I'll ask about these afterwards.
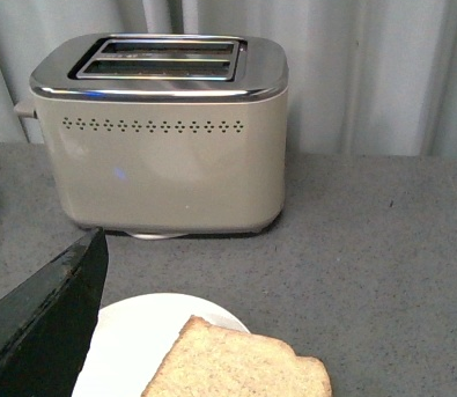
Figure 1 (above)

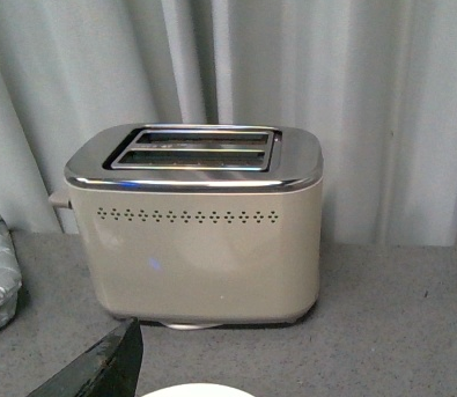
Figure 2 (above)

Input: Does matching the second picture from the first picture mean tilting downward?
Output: No
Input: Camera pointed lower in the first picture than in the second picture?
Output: Yes
